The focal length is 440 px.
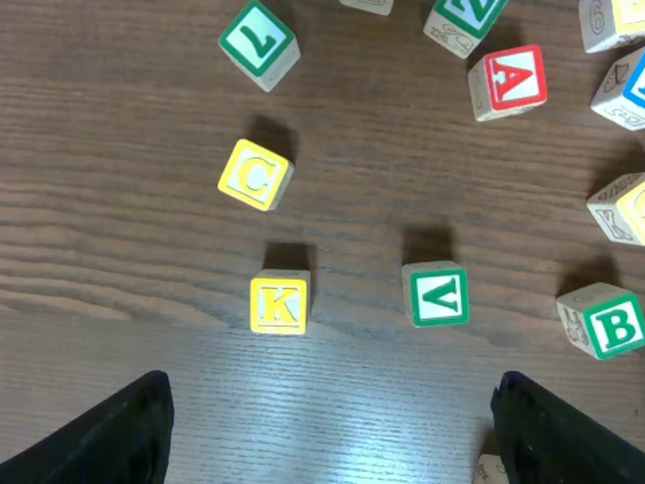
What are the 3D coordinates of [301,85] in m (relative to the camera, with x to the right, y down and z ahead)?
(-0.012, -0.091, 0.255)

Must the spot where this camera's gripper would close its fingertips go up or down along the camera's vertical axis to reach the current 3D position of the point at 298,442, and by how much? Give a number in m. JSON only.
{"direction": "down", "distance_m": 0.093}

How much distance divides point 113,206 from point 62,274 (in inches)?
2.15

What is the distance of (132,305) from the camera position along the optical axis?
272 millimetres

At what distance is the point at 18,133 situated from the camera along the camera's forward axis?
26.5cm

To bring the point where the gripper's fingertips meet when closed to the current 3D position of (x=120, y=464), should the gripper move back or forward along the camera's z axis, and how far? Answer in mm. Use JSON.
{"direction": "back", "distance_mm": 18}

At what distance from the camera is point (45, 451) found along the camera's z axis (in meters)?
0.062

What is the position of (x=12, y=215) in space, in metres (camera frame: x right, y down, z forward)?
(-0.191, -0.016, 0.270)

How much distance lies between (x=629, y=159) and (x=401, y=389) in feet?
0.629

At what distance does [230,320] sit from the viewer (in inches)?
10.61

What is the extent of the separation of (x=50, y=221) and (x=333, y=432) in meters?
0.219

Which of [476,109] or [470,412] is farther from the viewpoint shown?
[470,412]

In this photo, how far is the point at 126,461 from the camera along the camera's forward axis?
0.079 meters

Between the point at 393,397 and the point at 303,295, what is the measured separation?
9.3cm

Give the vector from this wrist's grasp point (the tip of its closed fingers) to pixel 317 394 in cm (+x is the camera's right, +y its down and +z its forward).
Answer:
(-0.4, 6.1, 17.6)

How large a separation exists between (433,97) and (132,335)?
23.3 cm

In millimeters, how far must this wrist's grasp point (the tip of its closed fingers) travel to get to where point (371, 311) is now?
172

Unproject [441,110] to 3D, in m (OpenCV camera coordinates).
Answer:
(0.069, -0.076, 0.252)

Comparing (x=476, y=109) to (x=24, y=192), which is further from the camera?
(x=24, y=192)

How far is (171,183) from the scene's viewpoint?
0.264 meters

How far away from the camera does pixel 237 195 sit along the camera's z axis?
0.232m

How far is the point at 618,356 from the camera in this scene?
0.260 m

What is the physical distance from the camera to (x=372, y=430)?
27.2 cm
